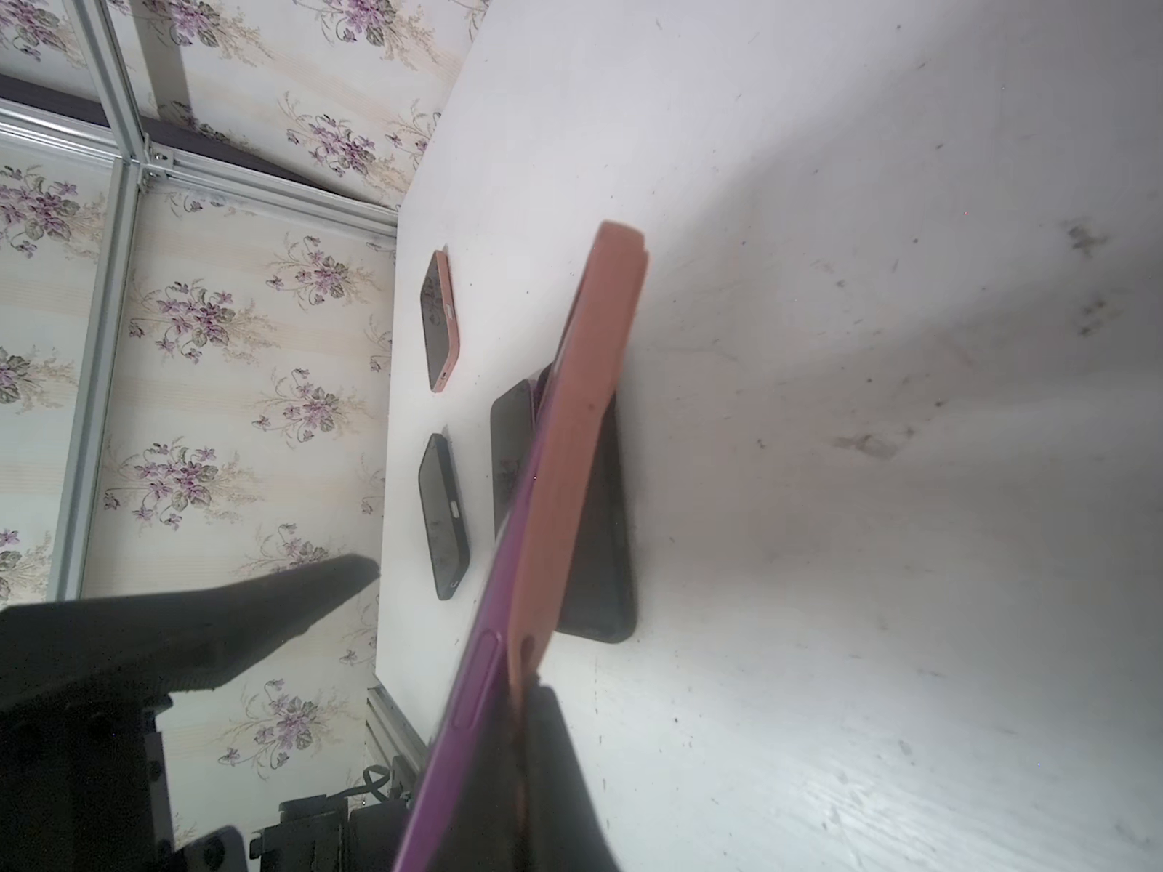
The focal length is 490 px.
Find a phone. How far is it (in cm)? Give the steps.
Location: (445, 528)
Endpoints: (430, 436), (455, 590)
Size in pixels = sqrt((455 - 430)^2 + (590 - 436)^2) = 156 px
Physical size ≈ 15.1 cm
Distance = focal length * physical size / size in pixels = 490 * 15.1 / 156 = 47.4 cm
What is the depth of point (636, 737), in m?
0.228
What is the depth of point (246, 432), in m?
0.751
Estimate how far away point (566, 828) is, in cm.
6.2
